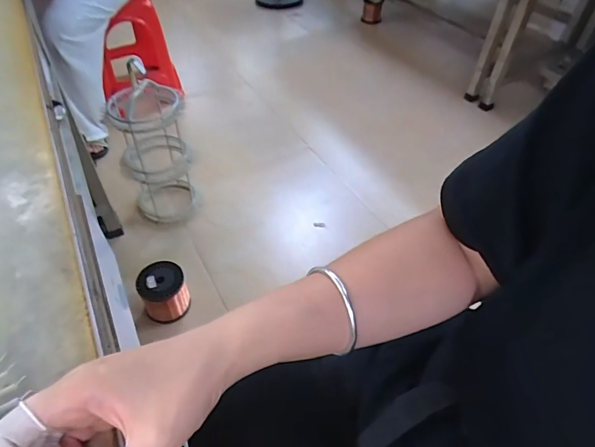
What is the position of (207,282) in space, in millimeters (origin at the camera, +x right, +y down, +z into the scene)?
(-271, 177, 1210)

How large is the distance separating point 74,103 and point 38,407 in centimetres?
186.6

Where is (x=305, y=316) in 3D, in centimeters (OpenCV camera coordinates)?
(0.5, 5.8, 25.7)

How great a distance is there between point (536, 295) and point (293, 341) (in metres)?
0.148

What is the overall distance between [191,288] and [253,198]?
0.397m

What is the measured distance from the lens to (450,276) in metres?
0.301

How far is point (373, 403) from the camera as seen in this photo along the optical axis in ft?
1.330

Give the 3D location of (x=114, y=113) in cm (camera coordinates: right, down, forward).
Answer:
(-58.3, -35.1, 126.1)

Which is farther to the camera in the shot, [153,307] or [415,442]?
[153,307]

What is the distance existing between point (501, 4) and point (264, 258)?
121.2 cm

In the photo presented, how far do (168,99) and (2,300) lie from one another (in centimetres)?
126.8

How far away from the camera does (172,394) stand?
20.9cm

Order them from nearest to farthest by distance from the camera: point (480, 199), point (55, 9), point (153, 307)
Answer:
point (480, 199), point (153, 307), point (55, 9)

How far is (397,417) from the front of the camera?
1.133 feet

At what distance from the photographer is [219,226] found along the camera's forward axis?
1379mm

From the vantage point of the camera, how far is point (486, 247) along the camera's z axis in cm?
28.8

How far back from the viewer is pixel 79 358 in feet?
0.899

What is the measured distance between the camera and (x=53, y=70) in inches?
62.26

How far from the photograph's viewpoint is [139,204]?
4.794 feet

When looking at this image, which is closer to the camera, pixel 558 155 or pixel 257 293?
pixel 558 155

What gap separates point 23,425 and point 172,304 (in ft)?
3.097

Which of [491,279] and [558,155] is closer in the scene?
[558,155]

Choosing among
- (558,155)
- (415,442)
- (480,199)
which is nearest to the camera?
(558,155)
